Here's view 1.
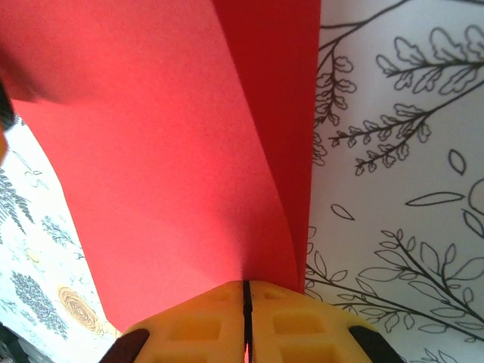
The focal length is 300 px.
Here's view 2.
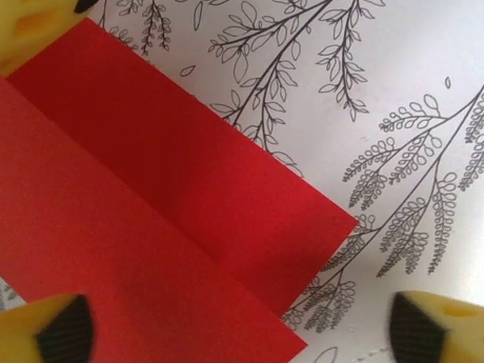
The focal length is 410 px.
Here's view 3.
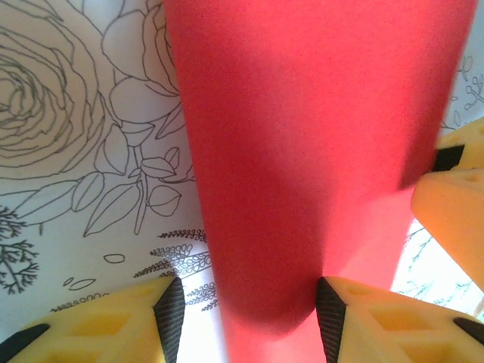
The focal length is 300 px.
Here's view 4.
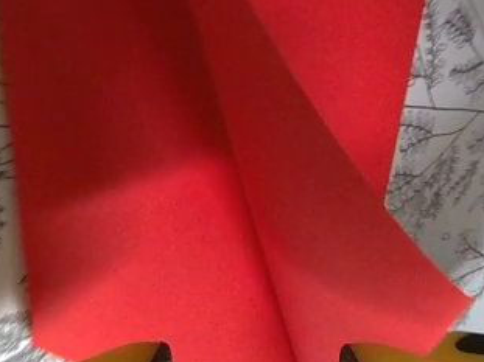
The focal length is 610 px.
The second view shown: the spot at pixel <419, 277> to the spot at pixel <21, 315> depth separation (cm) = 4
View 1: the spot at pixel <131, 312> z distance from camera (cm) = 14
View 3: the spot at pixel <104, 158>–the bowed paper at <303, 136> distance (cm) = 5
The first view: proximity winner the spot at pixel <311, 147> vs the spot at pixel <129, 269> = spot at pixel <311, 147>
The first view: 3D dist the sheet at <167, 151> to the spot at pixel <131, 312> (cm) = 10
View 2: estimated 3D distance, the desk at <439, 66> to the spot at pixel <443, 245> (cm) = 5
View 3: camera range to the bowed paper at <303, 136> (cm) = 8
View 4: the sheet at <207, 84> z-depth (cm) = 11
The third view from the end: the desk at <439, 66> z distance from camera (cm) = 11
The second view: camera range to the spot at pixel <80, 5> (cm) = 9
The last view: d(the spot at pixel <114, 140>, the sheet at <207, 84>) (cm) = 2
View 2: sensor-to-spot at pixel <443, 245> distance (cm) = 12
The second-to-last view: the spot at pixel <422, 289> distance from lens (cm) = 20
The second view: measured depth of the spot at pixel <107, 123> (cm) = 14
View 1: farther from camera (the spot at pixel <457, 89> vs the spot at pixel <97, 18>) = spot at pixel <97, 18>
